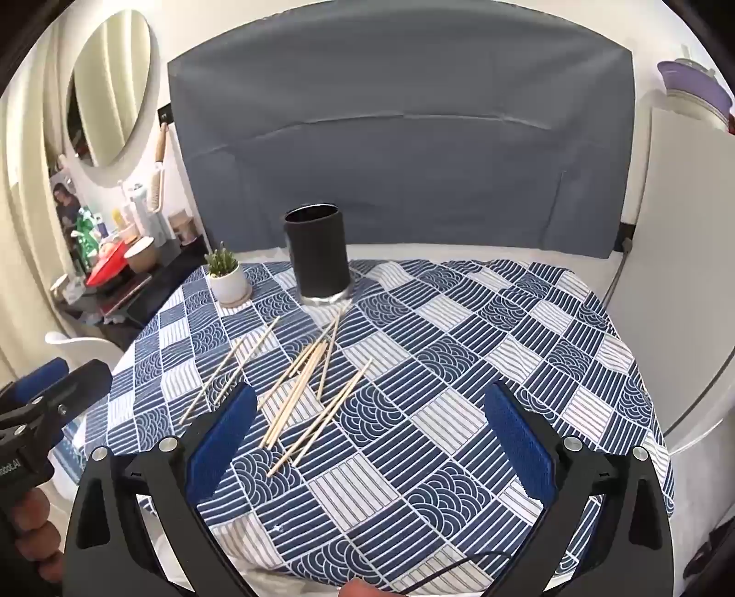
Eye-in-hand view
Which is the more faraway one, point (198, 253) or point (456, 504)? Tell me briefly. Point (198, 253) sits farther back.
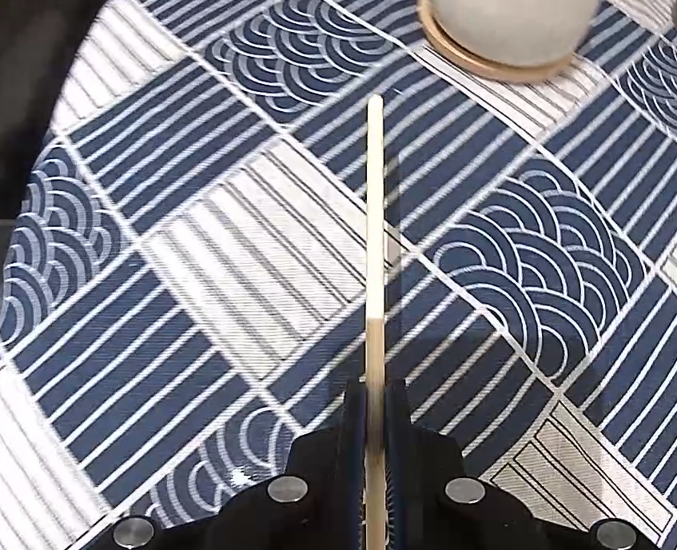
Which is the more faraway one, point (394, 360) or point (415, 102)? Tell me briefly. Point (415, 102) sits farther back.
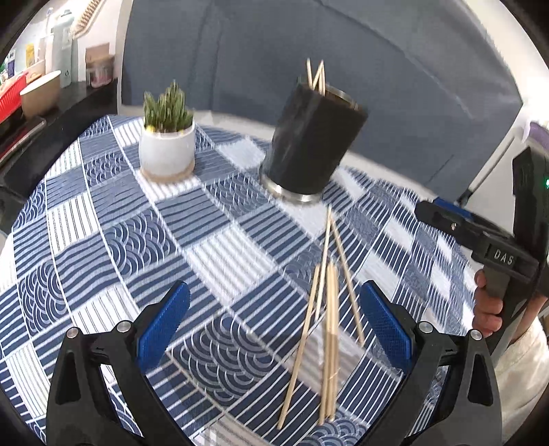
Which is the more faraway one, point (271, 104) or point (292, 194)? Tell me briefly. Point (271, 104) sits farther back.
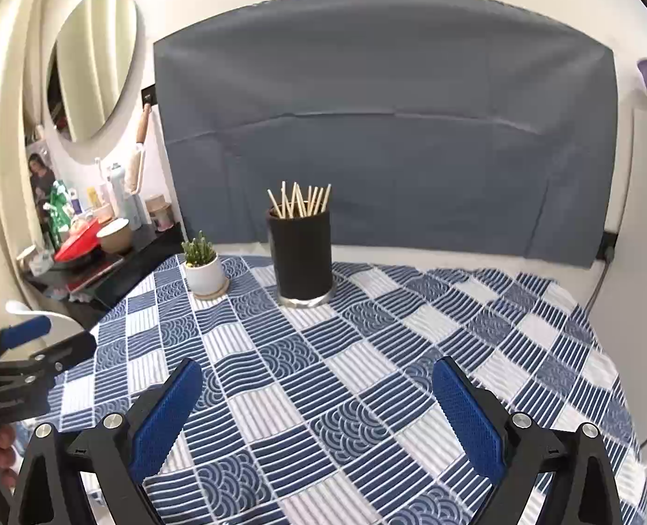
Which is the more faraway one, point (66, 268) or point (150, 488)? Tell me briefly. Point (66, 268) sits farther back.
